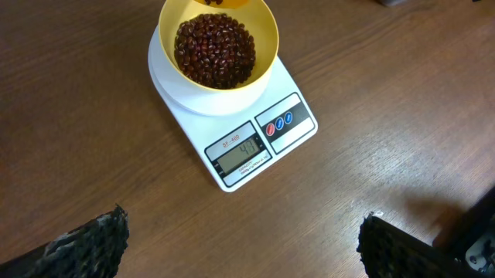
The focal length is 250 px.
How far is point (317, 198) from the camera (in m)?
0.34
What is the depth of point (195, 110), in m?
0.28
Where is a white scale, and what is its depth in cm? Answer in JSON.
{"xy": [244, 128], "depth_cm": 30.8}
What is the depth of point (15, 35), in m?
0.29
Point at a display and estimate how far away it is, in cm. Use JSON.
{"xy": [243, 151], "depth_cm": 30.7}
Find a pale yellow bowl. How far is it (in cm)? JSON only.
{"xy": [253, 15], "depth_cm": 28.1}
